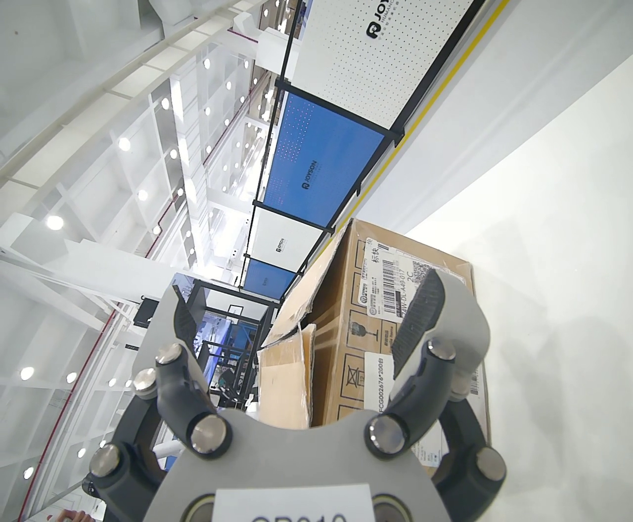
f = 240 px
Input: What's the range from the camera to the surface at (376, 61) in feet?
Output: 5
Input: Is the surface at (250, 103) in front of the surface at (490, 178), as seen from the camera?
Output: No.
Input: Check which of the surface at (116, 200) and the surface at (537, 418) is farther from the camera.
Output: surface at (116, 200)
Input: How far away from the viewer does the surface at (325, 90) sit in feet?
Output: 6
